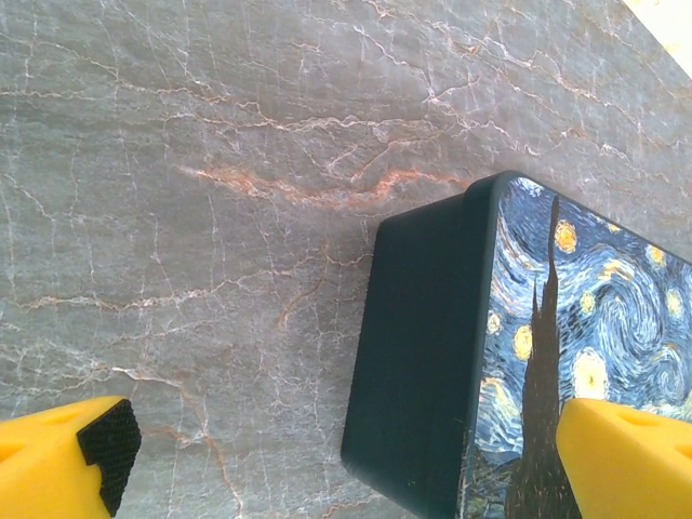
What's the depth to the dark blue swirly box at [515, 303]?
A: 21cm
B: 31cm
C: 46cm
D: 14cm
D: 14cm
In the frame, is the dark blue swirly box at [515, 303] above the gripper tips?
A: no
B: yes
B: yes
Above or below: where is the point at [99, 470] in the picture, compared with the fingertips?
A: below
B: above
A: below
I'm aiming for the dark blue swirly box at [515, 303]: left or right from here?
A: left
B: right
B: right
